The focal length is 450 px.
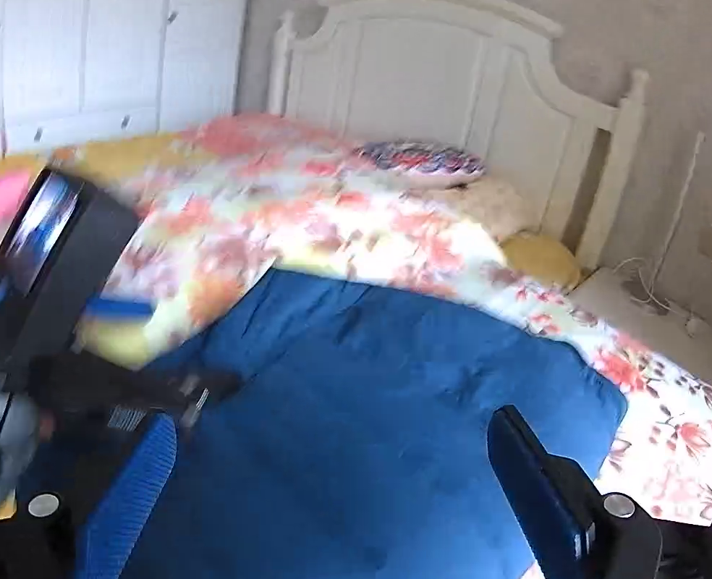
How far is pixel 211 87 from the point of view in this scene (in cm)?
204.8

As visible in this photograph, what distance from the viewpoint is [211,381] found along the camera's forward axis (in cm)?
23.3

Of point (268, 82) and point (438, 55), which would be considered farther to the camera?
point (268, 82)

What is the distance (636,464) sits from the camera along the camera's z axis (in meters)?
0.33

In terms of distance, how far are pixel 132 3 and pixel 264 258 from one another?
6.198 feet

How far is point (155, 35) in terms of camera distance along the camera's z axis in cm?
170.0

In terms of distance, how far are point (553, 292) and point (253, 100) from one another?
1.98 meters

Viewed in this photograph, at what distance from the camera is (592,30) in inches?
38.04

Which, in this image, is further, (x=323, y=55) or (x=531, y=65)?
(x=323, y=55)

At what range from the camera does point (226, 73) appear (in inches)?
80.99

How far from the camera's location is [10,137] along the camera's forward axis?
1.45m

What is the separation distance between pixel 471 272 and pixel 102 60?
192.2 centimetres

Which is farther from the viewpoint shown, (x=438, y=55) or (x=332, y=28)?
(x=332, y=28)

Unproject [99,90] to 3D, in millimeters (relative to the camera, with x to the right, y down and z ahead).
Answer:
(-1167, -926, 1655)

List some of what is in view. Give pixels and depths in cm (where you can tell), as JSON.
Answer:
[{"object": "nightstand", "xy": [662, 317], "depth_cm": 92.5}, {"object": "jacket", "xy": [365, 469]}]

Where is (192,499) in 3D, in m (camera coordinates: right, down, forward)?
(-0.073, 0.096, 0.176)

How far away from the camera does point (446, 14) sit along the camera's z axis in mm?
1228

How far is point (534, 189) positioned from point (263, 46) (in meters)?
1.54
